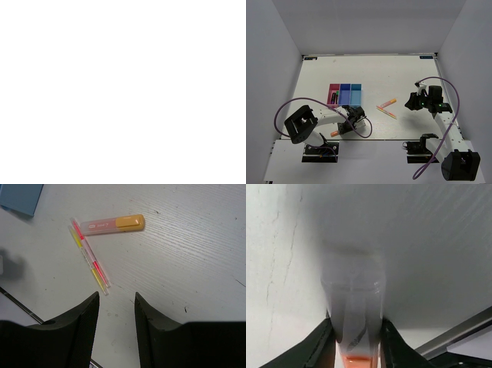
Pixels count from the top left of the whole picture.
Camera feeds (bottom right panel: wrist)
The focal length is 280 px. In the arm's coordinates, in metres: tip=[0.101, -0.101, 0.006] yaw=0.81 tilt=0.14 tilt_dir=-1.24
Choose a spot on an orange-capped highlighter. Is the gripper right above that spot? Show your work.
Orange-capped highlighter: at (354, 335)
Where the gripper would land: (358, 326)
Error right in the picture ~ -0.001 m
Error up in the picture ~ 0.013 m (as if seen from straight overhead; perspective puts the point's pixel below the landing spot)
Picture right, in the arm's axes = (cos(yaw), sin(yaw)) = (cos(0.81), sin(0.81)) = (0.689, 0.724)
Picture up, in the arm's axes = (-sin(yaw), cos(yaw)) = (-0.724, 0.689)
Move = error right * picture right + error up * picture up = -0.001 * (0.689, 0.724) + 0.013 * (-0.724, 0.689) = (-0.010, 0.008) m
Goal = tip + move = (0.101, -0.101) + (-0.010, 0.008) = (0.091, -0.093) m
Length of the move = sqrt((-0.010)**2 + 0.008**2) = 0.013 m
Lined up (within 0.02 m)? 0.013 < 0.02, so yes
